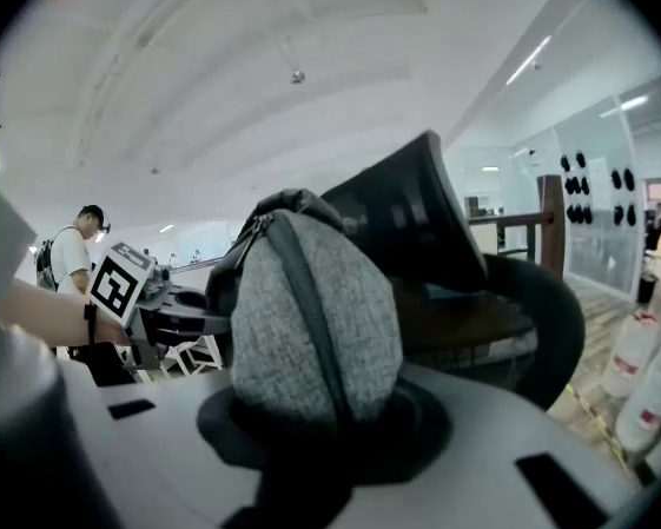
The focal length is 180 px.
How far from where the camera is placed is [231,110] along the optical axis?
2.41 metres

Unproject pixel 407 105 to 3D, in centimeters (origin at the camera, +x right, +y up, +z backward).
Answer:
(166.8, 345.0, -291.4)

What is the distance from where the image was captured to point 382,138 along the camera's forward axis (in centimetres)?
422.1

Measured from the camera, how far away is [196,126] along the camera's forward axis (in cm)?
246.7

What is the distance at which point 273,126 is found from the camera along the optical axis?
10.546ft

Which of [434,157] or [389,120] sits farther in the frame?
[389,120]

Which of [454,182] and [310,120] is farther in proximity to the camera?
[310,120]

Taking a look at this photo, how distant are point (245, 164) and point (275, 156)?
902 millimetres

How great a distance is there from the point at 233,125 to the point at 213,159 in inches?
55.41

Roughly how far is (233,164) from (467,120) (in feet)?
17.34

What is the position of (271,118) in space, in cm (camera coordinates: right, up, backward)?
(-120.5, 300.5, -294.3)

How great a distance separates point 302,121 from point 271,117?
27.06 inches

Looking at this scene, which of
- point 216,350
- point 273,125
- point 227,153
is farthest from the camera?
point 227,153

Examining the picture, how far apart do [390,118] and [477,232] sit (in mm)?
4187

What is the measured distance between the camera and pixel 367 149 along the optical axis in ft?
15.47

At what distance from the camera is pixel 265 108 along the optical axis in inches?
103.84

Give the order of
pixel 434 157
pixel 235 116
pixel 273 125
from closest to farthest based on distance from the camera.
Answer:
pixel 434 157 < pixel 235 116 < pixel 273 125

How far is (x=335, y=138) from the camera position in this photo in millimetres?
4039

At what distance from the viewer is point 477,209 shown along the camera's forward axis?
1.90m

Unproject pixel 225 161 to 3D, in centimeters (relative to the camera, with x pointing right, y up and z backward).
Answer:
(-284.1, 278.5, -401.6)

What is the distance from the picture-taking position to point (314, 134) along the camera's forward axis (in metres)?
3.78

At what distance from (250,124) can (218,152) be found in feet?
4.12
